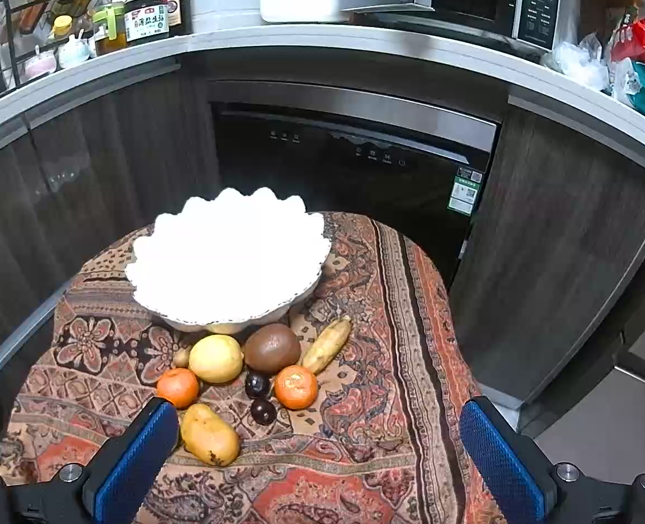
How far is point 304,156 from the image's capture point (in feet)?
2.201

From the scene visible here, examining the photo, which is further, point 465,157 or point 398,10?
point 398,10

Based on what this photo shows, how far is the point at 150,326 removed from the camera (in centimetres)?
42.0

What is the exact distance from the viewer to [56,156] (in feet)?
1.471

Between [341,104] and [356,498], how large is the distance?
0.586 meters

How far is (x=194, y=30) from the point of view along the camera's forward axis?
2.431ft

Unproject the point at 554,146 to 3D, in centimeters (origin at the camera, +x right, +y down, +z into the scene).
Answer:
(35.5, -18.9, 41.8)

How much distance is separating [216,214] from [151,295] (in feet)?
0.611

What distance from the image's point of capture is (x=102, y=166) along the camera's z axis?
1.807 feet

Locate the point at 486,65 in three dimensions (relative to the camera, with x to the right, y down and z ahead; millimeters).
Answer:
(228, -284, 386)

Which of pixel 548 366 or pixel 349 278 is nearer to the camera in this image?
pixel 349 278

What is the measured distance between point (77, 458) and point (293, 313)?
0.334 m

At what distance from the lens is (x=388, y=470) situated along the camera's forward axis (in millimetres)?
278

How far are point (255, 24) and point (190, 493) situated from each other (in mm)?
1054

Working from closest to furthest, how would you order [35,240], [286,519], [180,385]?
[286,519]
[180,385]
[35,240]

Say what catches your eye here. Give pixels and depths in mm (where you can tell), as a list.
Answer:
- white scalloped bowl (224, 315)
- mango (208, 441): 275 mm
- brown round fruit (273, 349): 358 mm
- small banana (326, 344): 383 mm
- yellow lemon (215, 357): 340 mm

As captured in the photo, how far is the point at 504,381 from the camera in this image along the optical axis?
75.3 centimetres

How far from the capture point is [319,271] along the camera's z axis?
41.4 centimetres
